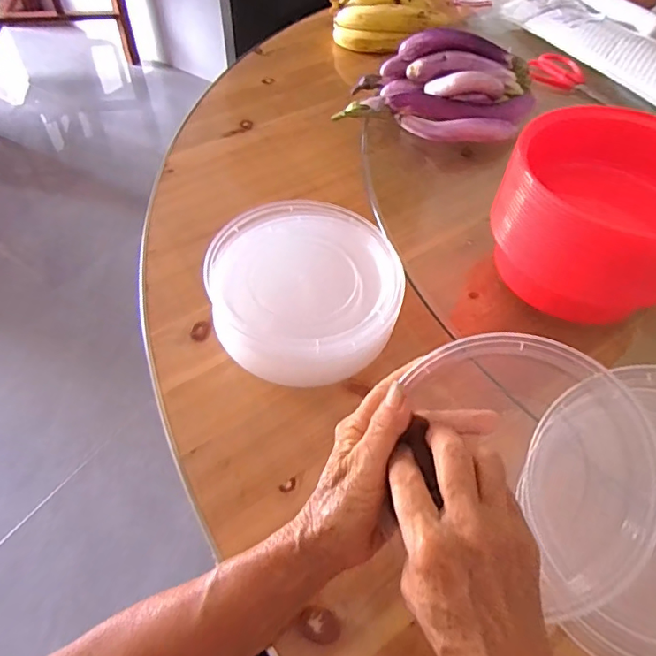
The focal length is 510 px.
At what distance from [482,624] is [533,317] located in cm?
32.5

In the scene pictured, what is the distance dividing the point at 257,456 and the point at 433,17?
31.76 inches

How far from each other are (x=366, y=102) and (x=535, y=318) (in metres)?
0.366

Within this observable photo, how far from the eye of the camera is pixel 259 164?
0.650 meters

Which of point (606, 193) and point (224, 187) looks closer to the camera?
point (606, 193)

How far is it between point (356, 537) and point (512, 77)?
24.49 inches

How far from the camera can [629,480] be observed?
333 millimetres

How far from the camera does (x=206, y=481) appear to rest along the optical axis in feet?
1.343

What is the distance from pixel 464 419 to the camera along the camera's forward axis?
349 millimetres

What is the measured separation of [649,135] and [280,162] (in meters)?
0.408

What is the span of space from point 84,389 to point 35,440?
0.163 m

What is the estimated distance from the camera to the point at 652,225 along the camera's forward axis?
0.457 meters

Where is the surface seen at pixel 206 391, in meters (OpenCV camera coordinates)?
(-0.112, 0.056, 0.463)

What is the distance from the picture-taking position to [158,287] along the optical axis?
0.528 m

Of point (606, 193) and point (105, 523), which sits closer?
point (606, 193)

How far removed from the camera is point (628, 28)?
77.8 centimetres

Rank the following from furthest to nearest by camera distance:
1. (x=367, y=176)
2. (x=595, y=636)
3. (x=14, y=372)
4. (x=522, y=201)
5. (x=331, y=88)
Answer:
(x=14, y=372), (x=331, y=88), (x=367, y=176), (x=522, y=201), (x=595, y=636)

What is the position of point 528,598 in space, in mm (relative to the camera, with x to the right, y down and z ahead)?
(101, 136, 273)

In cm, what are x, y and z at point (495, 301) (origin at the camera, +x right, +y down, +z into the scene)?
(17.2, -3.0, 53.0)

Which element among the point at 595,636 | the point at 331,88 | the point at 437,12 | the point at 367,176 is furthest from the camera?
the point at 437,12

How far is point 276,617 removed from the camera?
0.334 metres

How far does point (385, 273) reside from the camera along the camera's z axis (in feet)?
1.533

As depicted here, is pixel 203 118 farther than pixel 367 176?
Yes
